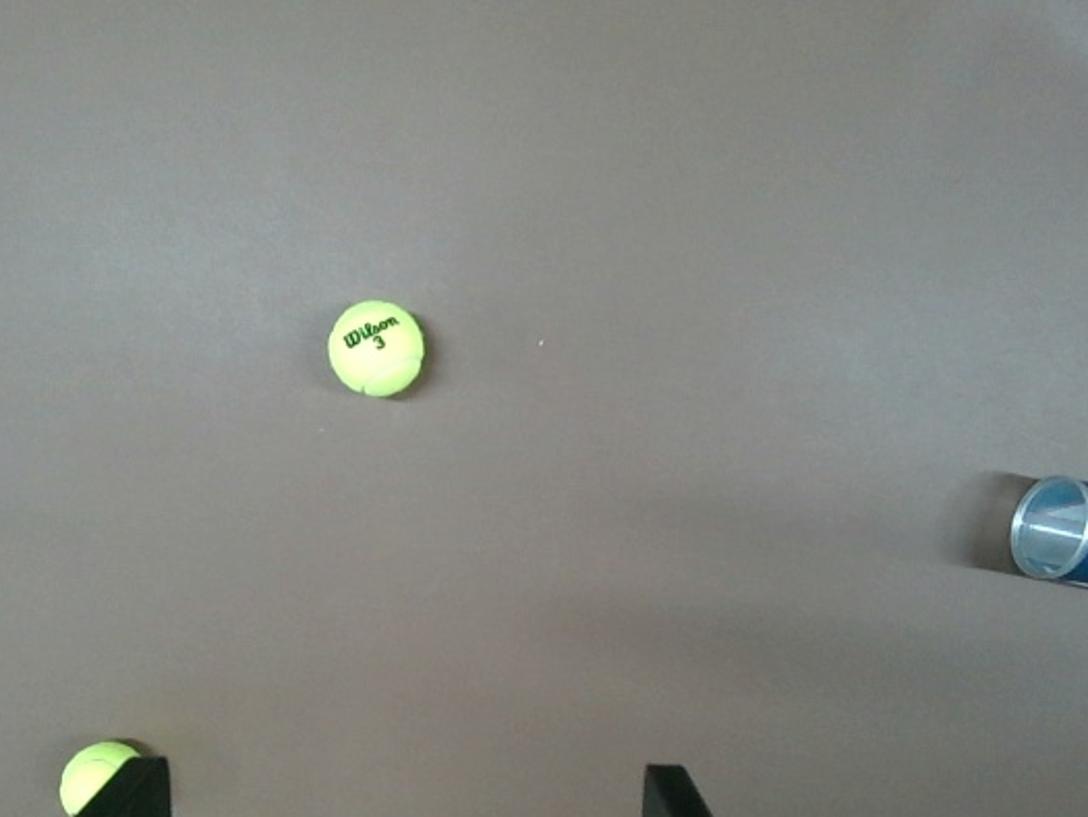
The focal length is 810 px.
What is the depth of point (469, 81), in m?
0.59
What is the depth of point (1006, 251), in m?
0.59
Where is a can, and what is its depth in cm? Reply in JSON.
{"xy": [1062, 533], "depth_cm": 57.2}
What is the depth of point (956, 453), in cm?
61.7
